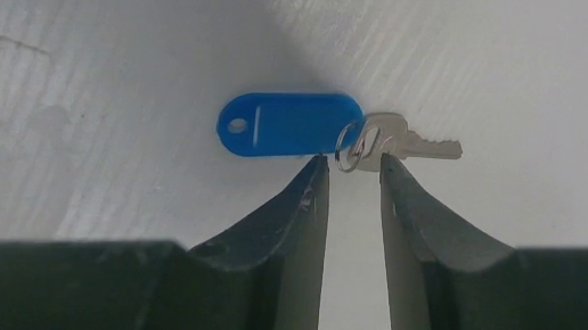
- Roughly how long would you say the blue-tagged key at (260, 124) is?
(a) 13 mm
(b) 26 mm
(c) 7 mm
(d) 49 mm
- d
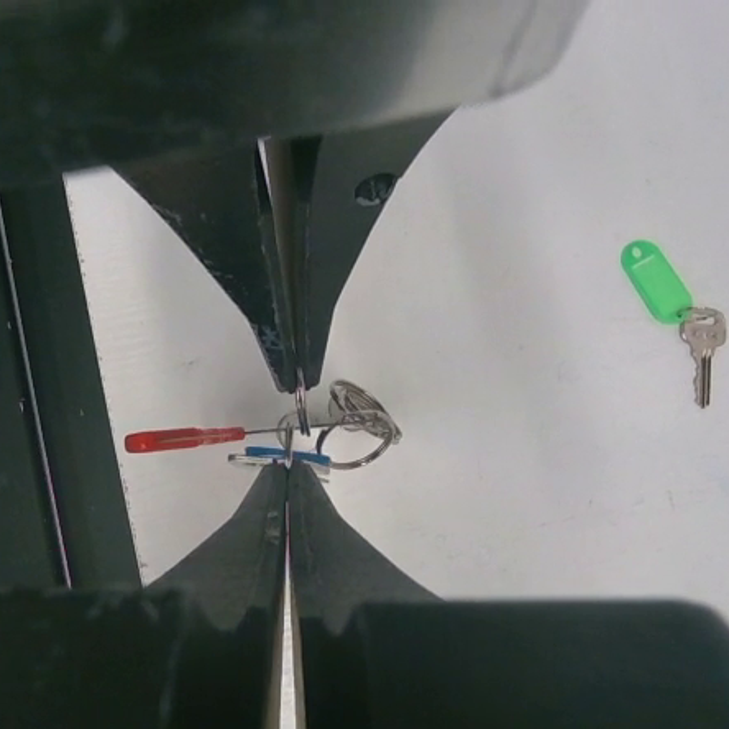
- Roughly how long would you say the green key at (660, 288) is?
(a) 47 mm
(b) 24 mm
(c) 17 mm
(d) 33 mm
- a
